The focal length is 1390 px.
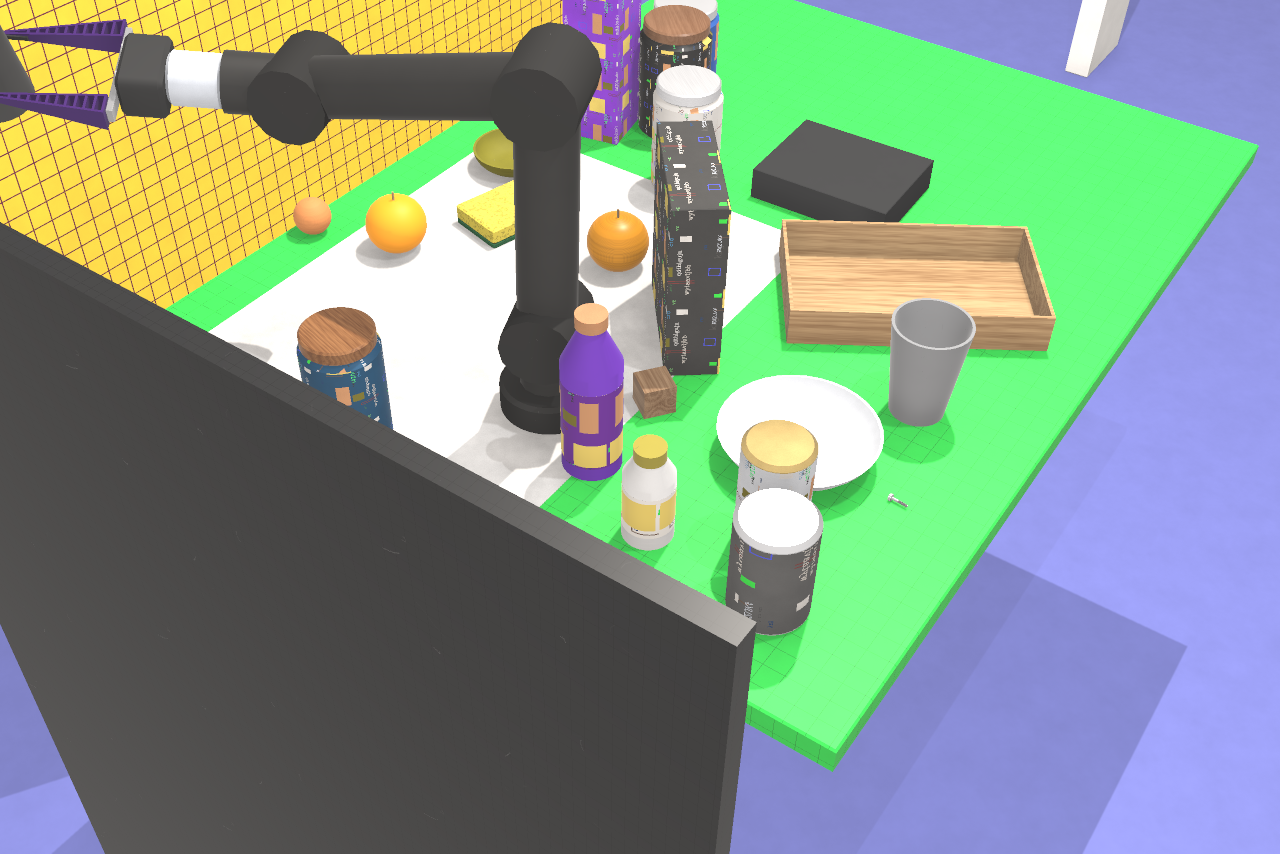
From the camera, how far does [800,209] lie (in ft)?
5.40

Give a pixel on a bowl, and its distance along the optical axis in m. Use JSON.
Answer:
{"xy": [815, 409], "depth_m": 1.378}

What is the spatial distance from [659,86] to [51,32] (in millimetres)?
641

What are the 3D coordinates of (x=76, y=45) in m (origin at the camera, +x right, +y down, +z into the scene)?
(-0.523, -0.354, 1.289)

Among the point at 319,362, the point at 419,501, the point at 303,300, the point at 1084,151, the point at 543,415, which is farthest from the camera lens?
the point at 1084,151

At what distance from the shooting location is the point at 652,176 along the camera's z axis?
65.69 inches

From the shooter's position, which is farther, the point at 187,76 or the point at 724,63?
the point at 724,63

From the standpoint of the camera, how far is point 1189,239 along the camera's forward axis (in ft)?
5.34

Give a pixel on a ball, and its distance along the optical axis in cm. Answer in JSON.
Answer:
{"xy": [312, 215], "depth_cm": 157.2}

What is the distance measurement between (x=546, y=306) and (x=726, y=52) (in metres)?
0.81

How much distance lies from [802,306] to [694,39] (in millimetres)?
386

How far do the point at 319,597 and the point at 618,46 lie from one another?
916 mm

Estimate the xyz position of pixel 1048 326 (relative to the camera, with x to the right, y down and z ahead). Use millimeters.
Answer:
(425, -105, 1448)

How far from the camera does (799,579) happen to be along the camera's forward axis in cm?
113.5

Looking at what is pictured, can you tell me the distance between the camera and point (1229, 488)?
2621 mm

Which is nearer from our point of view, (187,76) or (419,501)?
(419,501)

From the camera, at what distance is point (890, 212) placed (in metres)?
1.60

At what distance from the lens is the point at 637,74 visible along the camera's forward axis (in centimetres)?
175.7

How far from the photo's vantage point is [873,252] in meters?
1.59
